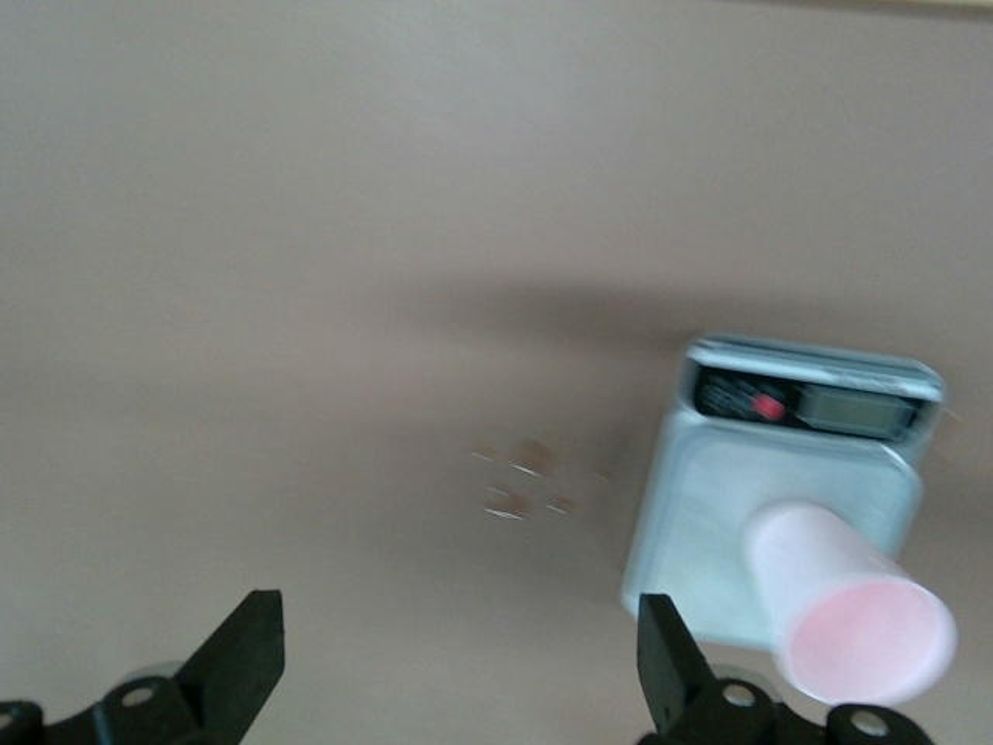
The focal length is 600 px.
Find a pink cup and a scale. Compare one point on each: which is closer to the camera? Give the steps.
Pink cup: pixel (860, 635), depth ~ 28.4 cm
Scale: pixel (773, 422), depth ~ 34.9 cm
Depths: 28.4 < 34.9
Answer: pink cup
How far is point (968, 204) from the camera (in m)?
0.322
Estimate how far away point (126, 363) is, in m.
0.390
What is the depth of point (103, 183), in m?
0.351
